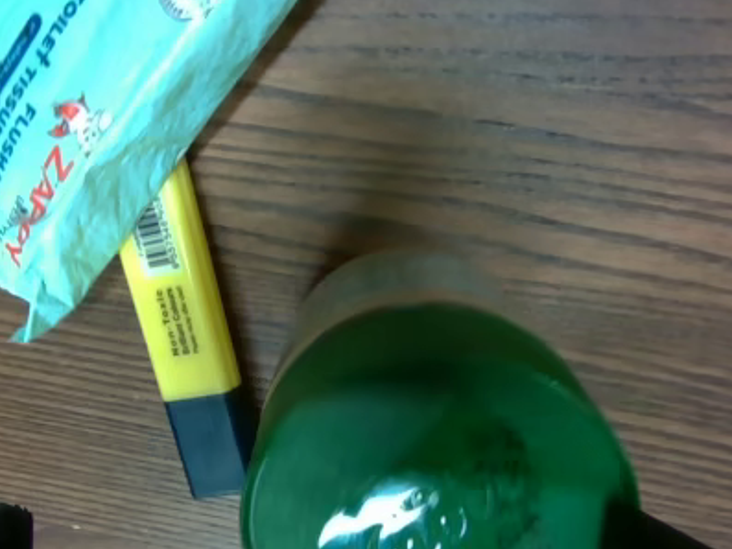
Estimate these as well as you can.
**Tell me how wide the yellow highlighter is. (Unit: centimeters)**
2.3 cm

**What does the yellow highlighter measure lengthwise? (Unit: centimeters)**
8.8 cm

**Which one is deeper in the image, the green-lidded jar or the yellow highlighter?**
The yellow highlighter

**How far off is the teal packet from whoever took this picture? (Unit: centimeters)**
13.7 cm

